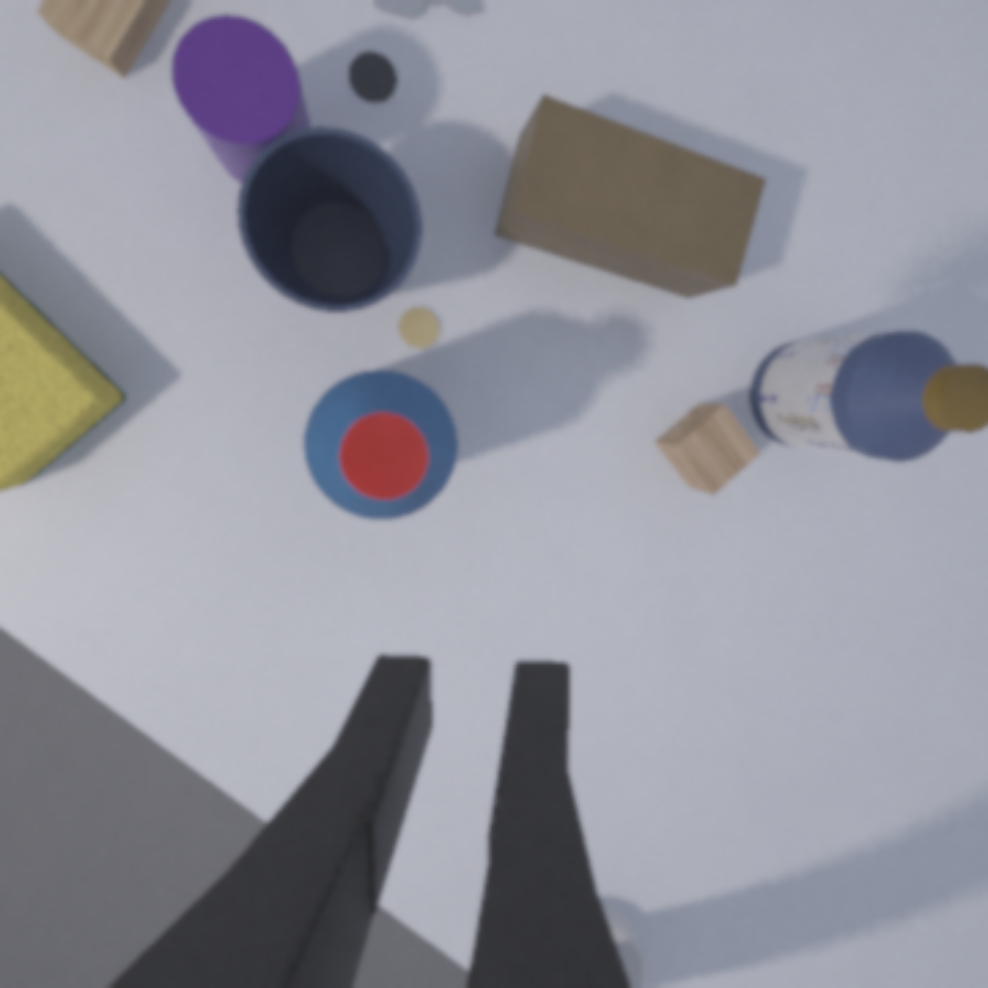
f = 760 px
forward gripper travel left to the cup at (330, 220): 308mm
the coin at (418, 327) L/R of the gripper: left
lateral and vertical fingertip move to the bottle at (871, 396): right by 154mm, then up by 2mm
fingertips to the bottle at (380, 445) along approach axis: 150mm
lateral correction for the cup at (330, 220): left
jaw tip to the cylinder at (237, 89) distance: 291mm
